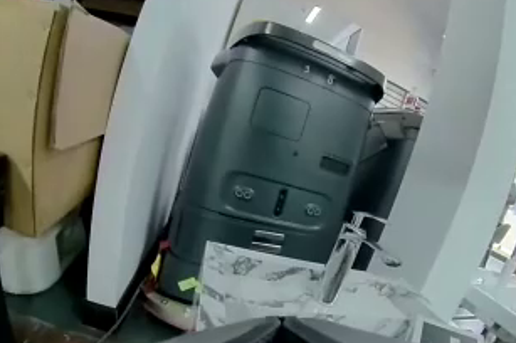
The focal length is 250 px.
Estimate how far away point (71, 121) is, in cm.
39.8
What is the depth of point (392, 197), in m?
1.015
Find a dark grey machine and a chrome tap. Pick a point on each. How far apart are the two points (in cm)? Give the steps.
Dark grey machine: at (281, 137), depth ≈ 71.9 cm
Chrome tap: at (352, 236), depth ≈ 40.3 cm
Gap in the image plane ≈ 25.7 cm
Depth gap = 71.9 − 40.3 = 31.6 cm
Distance = √(gap in the image plane² + depth gap²) = √(25.7² + 31.6²) = 40.7 cm
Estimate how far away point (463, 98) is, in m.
0.577
